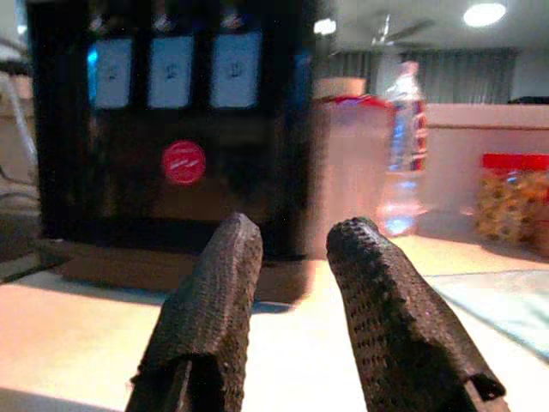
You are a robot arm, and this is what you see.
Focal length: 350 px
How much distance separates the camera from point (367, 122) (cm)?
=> 44.4 centimeters.
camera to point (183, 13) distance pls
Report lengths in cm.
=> Its depth is about 31.0 centimeters.
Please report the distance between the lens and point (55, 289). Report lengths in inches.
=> Approximately 12.9 inches.
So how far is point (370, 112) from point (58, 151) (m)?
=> About 0.360 meters, straight-line.
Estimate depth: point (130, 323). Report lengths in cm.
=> About 26.9 centimeters from the camera.
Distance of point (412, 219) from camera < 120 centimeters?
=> Yes.
